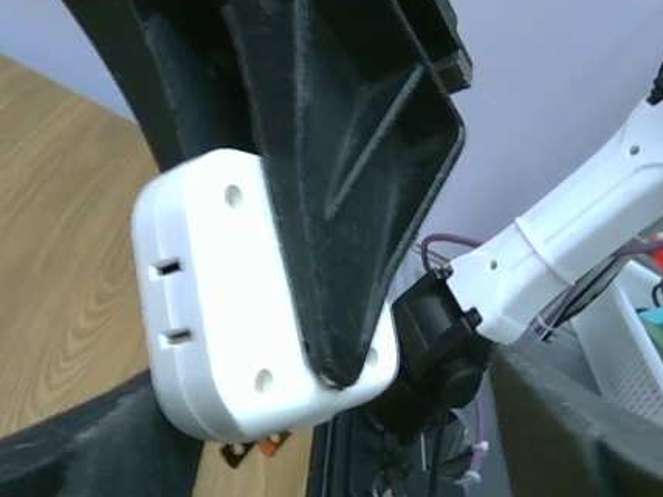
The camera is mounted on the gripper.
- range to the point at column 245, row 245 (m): 0.112
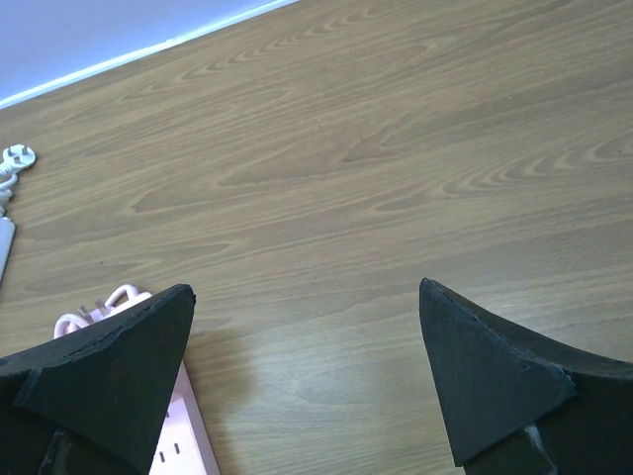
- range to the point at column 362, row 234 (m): 0.341
